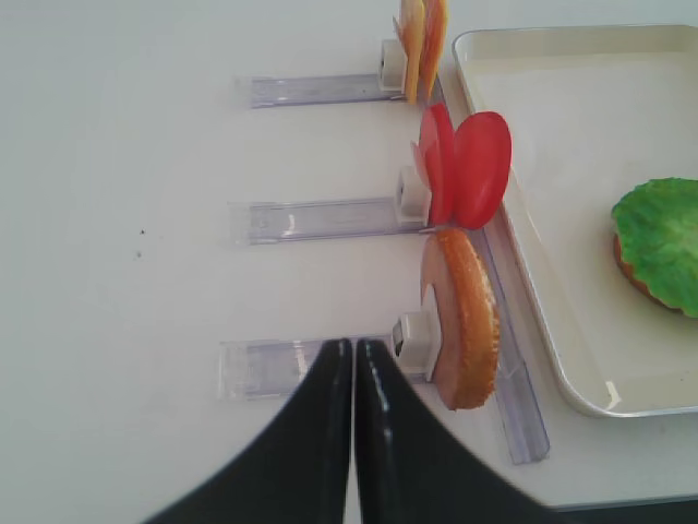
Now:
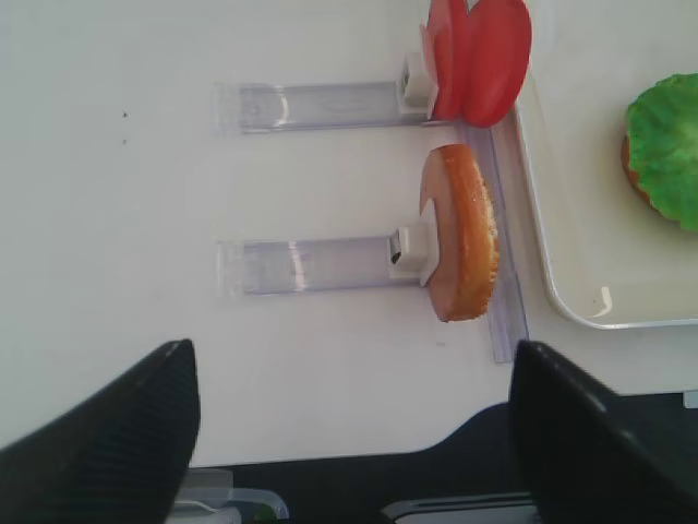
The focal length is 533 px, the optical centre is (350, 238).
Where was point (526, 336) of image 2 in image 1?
[543, 435]
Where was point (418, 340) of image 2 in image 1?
hidden
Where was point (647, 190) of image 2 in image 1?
[643, 280]
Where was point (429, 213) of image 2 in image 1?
[429, 299]
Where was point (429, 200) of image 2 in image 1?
[428, 286]
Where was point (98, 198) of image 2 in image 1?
[109, 305]
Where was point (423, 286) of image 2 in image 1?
[429, 381]
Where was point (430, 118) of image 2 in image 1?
[426, 225]
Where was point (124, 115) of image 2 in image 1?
[142, 232]
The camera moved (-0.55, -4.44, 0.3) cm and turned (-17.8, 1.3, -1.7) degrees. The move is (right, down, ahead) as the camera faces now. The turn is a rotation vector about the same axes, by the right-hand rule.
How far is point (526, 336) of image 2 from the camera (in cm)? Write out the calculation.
Match in image 1: (543, 435)
Lens distortion: small
Corrected for the turn = (543, 435) rotated by (17.8, -1.3, 1.7) degrees = (515, 265)
Shift in y = 265 - 336 = -71 px
Pixels from centre = 265 - 238 = 27 px
Depth = (focal length * move down - pixels from centre * move ahead) / shift = (533 * (-4.44) - 27 * 0.3) / (-71) = (-2366.52 - 8.1) / (-71) = -2374.62 / (-71) = 33.4 cm
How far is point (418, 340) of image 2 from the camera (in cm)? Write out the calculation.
Match in image 1: hidden, so can't triangulate
Depth ~ 32.4 cm
